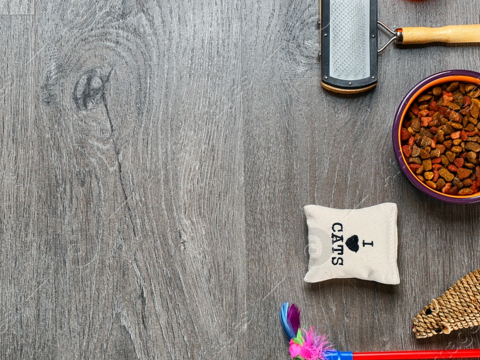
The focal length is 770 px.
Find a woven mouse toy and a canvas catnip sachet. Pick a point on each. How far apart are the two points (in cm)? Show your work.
Woven mouse toy: pixel (479, 288), depth ≈ 68.1 cm
Canvas catnip sachet: pixel (352, 244), depth ≈ 68.5 cm
Offset across the image ≈ 11.8 cm
Depth offset = 68.5 − 68.1 = 0.4 cm
Straight-line distance = √(offset across the image² + depth offset²) = √(11.8² + 0.4²) = 11.8 cm
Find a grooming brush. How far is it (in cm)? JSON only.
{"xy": [361, 38], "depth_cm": 69.5}
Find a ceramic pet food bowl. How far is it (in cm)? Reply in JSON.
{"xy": [463, 144], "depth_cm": 66.5}
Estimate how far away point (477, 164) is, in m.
0.666
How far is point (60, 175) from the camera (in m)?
0.707
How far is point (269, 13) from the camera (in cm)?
71.2
